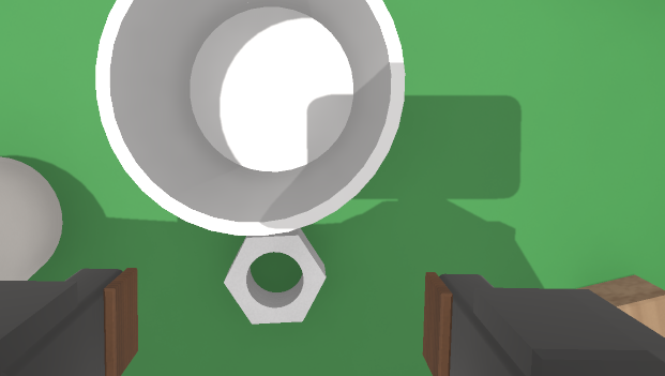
> The mug located at (x=249, y=77) — depth? I need it in inches.
8.5
> Estimate how far from the lens the nut located at (x=269, y=301) is. I need it in inches.
8.7
> What's the distance from my viewpoint to the surface at (x=339, y=282)? I need it in inches.
9.2
